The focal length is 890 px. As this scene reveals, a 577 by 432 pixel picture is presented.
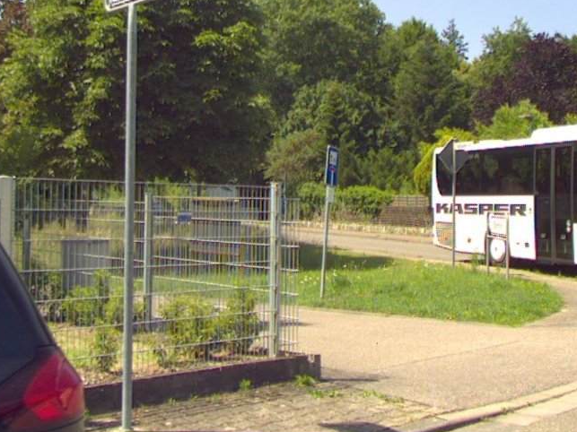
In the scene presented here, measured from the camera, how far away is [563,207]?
2153 cm

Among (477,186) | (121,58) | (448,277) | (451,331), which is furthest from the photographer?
(477,186)

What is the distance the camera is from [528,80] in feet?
202

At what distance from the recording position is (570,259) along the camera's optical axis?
20.2 m

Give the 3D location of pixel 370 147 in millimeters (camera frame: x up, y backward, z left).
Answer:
(4995, -67476, -6002)

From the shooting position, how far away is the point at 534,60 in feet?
196

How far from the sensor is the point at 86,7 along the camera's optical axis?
67.8ft

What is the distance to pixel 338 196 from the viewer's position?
52336 millimetres

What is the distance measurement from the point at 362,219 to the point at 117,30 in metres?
31.4

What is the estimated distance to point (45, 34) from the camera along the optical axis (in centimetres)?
2207

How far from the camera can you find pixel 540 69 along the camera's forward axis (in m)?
59.0

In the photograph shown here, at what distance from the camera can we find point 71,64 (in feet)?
74.4

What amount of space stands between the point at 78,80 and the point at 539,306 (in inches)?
520

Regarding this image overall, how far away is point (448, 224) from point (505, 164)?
2314mm

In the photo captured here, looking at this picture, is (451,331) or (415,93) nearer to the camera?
(451,331)

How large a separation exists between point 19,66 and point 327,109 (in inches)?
1535

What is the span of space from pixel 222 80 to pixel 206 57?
0.60 m

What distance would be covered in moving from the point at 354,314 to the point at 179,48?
9306 millimetres

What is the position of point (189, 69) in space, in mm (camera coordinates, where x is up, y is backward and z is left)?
(3273, -20369, 2301)

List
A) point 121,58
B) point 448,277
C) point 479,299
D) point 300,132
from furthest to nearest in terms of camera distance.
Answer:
point 300,132, point 121,58, point 448,277, point 479,299

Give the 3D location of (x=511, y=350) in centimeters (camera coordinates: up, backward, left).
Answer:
(-132, -939, -226)

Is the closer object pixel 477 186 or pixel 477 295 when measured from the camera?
pixel 477 295

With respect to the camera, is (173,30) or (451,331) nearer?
(451,331)
